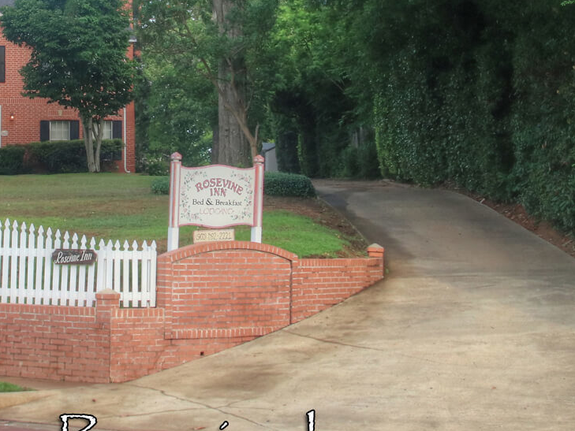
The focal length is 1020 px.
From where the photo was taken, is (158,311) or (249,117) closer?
(158,311)

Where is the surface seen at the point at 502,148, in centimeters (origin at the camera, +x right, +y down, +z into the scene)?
(400, -127, 1968)

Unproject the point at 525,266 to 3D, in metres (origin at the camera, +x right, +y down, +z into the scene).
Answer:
(3.35, 0.72, 14.94)

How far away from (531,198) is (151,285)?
8330 mm

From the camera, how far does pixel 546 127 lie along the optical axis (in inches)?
660

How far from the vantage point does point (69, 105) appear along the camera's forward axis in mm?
34348

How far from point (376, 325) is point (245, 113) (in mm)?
12699

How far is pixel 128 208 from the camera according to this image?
20109mm

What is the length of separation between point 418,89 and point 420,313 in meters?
11.6

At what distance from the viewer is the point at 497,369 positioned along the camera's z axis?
10.6 meters

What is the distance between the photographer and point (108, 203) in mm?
21235

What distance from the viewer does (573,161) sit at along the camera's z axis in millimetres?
15543

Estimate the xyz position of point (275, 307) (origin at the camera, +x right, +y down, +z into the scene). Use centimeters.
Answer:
(-16, 113, 1261)

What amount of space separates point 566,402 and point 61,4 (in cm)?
2869

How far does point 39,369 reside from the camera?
11420 mm

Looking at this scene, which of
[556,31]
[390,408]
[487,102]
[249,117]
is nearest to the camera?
[390,408]

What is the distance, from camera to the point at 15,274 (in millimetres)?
11648

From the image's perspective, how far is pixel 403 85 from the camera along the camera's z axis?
24183 mm

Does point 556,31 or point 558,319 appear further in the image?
point 556,31

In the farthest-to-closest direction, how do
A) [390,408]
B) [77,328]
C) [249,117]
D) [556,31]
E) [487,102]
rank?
[249,117] > [487,102] > [556,31] > [77,328] > [390,408]

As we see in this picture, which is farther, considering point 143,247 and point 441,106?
point 441,106

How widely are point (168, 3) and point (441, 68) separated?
7.34 m

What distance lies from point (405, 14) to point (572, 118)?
214 inches
